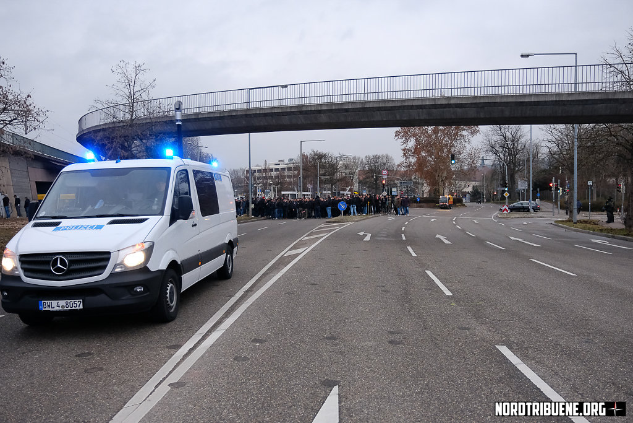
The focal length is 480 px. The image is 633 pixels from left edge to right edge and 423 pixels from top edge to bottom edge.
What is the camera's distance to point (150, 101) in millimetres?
24469

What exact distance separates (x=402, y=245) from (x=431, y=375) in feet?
43.1

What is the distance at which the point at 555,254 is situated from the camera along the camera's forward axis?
15102 millimetres

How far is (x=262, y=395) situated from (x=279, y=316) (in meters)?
2.71

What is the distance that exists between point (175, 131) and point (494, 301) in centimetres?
2005

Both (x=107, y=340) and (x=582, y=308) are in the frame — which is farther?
(x=582, y=308)

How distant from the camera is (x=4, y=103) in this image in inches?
547

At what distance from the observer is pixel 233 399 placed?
3.91 meters

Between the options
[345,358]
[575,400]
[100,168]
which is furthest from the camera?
[100,168]

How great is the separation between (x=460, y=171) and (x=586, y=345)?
63.9 metres

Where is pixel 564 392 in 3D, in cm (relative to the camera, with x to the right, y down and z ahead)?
(207, 151, 404)

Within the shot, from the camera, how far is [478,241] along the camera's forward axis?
19422 mm

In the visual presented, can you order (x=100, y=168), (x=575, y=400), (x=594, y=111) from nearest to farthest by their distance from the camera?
1. (x=575, y=400)
2. (x=100, y=168)
3. (x=594, y=111)

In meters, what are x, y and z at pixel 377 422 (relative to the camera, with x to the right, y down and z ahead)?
(0.44, 1.54, 3.53)

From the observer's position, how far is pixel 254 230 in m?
25.3

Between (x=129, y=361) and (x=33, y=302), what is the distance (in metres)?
1.52

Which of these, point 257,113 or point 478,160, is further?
point 478,160

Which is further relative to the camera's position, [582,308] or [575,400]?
[582,308]

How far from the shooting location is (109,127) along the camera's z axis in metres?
23.9

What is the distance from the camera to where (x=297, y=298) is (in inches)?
313

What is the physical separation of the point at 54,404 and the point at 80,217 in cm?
307

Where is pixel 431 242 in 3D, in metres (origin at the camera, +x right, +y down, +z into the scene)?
(4.50, 1.21, 18.91)

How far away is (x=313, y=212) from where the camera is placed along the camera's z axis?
40906 mm
